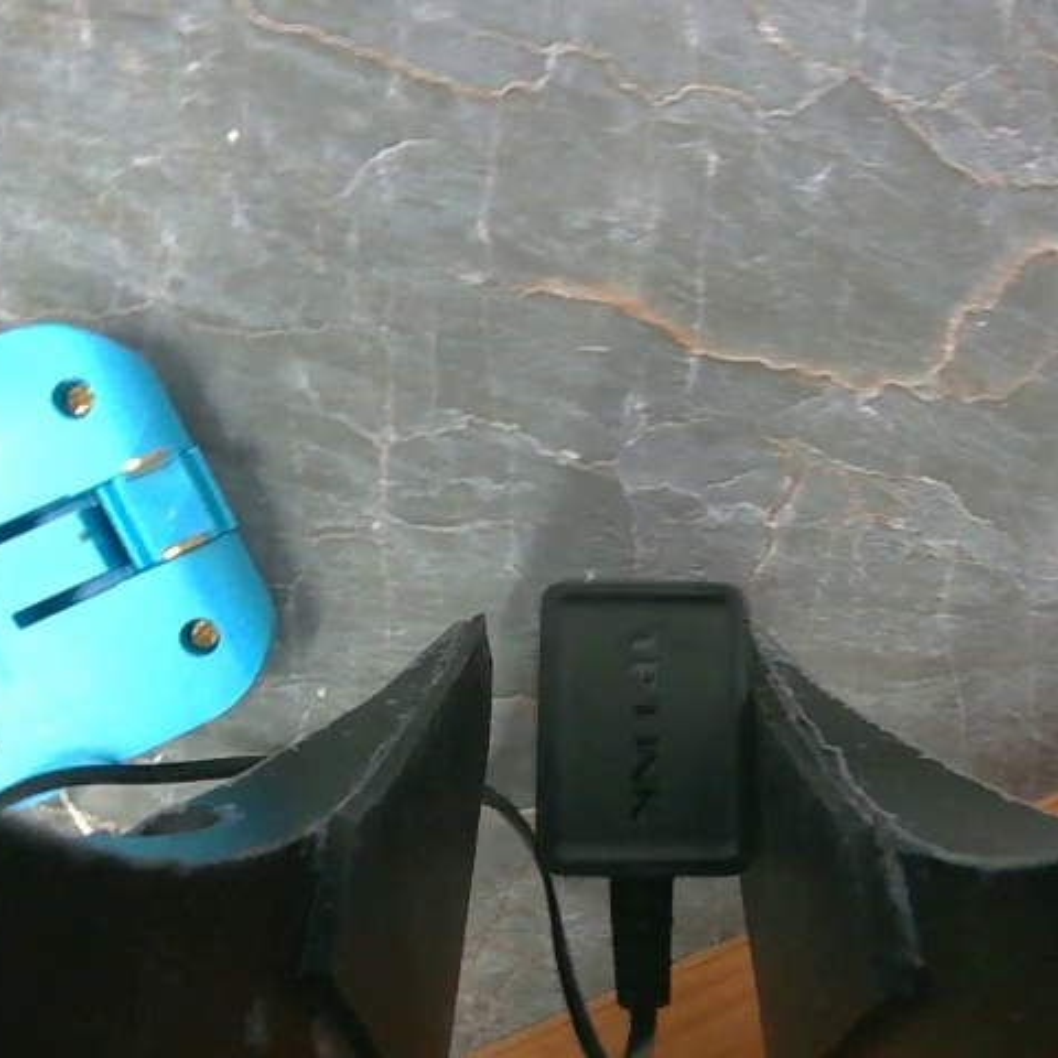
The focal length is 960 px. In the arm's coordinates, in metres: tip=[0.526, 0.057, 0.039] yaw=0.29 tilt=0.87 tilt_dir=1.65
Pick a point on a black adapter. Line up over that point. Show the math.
Black adapter: at (646, 739)
Spot straight below the gripper: (604, 639)
Gap right in the picture ~ -0.001 m
Gap up in the picture ~ -0.008 m
Picture right, in the arm's axes = (cos(yaw), sin(yaw)) = (cos(0.29), sin(0.29)) = (0.958, 0.286)
Picture up, in the arm's axes = (-sin(yaw), cos(yaw)) = (-0.286, 0.958)
Move = gap right * picture right + gap up * picture up = -0.001 * (0.958, 0.286) + (-0.008) * (-0.286, 0.958) = (0.001, -0.008) m
Goal = tip + move = (0.526, 0.057) + (0.001, -0.008) = (0.527, 0.049) m
Distance to move = sqrt(0.001**2 + (-0.008)**2) = 0.008 m
Already lined up (within 0.02 m)? 0.008 < 0.02, so yes
